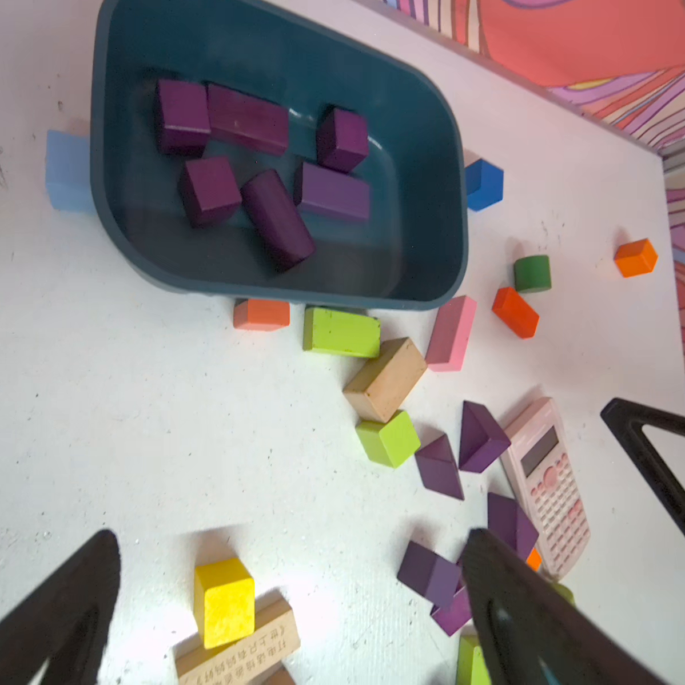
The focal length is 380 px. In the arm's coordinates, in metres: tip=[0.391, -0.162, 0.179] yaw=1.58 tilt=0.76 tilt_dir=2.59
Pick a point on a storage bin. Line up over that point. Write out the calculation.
Storage bin: at (455, 248)
Where the gripper would land: (175, 461)
Error right in the image ≈ 0.181 m
Error up in the image ≈ 0.136 m
Image right, in the arm's axes = (cos(yaw), sin(yaw)) = (cos(1.58), sin(1.58)) = (-0.009, 1.000)
Image up, in the arm's axes = (-sin(yaw), cos(yaw)) = (-1.000, -0.009)
Move = error right × image right + error up × image up = 0.181 × (-0.009, 1.000) + 0.136 × (-1.000, -0.009) = (-0.138, 0.180) m
New position = tip + move = (0.391, -0.162) + (-0.138, 0.180) = (0.253, 0.018) m
Distance to move = √((-0.138)² + 0.180²) = 0.227 m
Lined up already (within 0.02 m)? 0.227 ≥ 0.02, so no
